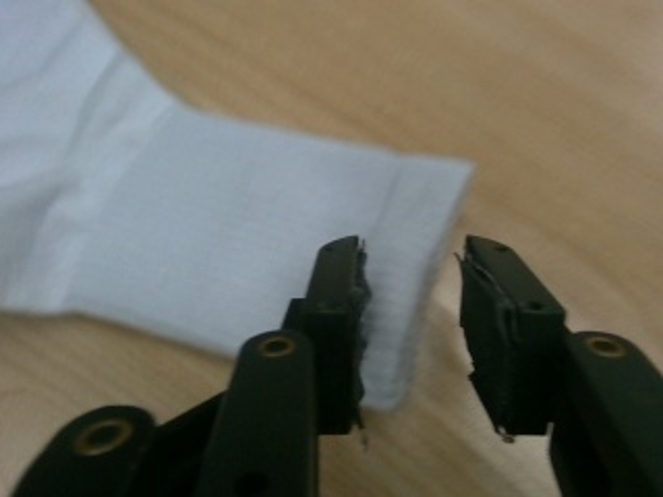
The distance from the camera to point (x=65, y=21) comes out to 198 mm.
The direct distance between point (x=537, y=297) and the cuff seen at (x=407, y=257) works out to 60 mm.
The vector from point (x=65, y=21) to point (x=448, y=235) has a length of 182 mm.
The distance between the lens and point (x=251, y=351) is 72 mm.
